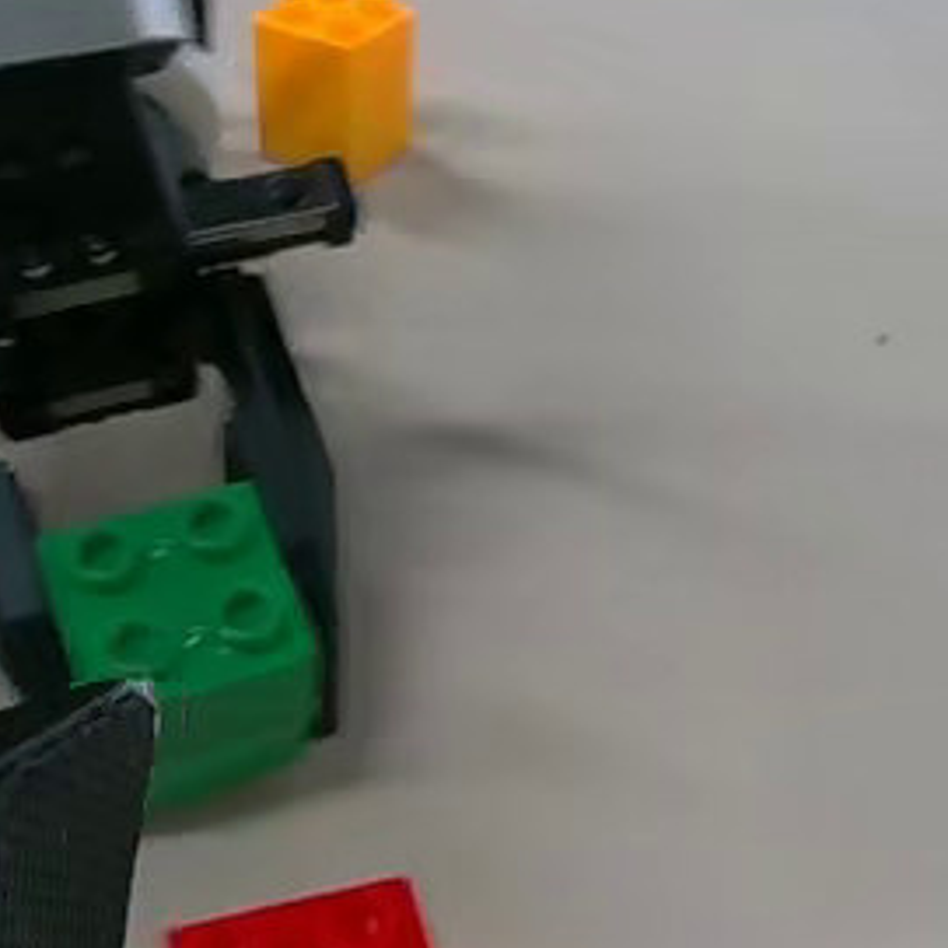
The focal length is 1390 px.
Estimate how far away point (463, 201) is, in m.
0.340
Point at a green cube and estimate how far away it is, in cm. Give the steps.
Pixel: (180, 596)
Opposite edges: (149, 511), (235, 784)
Size in the image = sqrt((235 - 149)**2 + (784 - 511)**2) = 286 px
Actual size ~ 4.2 cm
Depth = focal length * actual size / size in the image = 1390 * 4.2 / 286 = 20.4 cm
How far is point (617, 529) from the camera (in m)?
0.256
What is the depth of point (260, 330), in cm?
21.8
